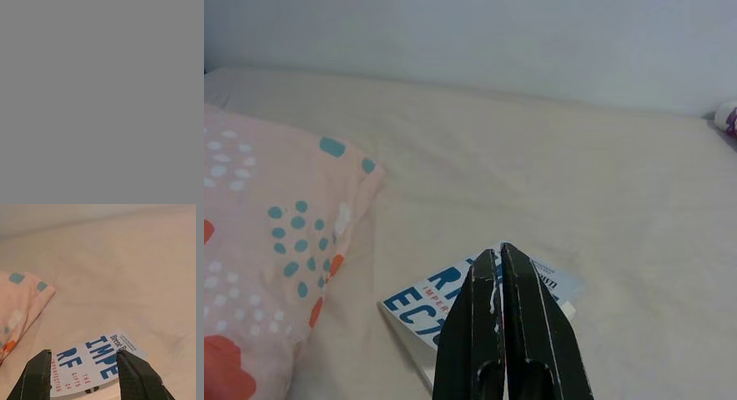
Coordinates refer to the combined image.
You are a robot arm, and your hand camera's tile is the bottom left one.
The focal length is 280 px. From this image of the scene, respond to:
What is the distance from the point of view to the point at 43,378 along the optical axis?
8.3 cm

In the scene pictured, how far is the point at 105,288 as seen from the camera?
25.64 inches

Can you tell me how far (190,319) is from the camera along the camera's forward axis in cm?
52.1

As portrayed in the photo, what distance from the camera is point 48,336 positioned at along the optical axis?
579mm

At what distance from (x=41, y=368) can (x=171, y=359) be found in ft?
1.33

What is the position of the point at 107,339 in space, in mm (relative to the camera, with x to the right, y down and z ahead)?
(16, 69, 524)

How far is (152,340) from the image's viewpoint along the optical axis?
1.653 ft

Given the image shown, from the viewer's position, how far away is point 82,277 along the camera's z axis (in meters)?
0.71

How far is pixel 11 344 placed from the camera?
22.22 inches

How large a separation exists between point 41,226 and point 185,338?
2.054 ft

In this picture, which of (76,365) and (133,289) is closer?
(76,365)

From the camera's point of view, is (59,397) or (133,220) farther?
(133,220)

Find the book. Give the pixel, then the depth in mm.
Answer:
(91, 363), 472 mm

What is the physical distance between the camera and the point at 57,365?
1.618 ft

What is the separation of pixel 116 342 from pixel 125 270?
0.23 metres

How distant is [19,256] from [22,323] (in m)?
0.33

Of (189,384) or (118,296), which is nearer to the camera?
(189,384)

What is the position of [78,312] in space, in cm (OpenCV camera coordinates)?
(-4.4, 2.4, 61.3)
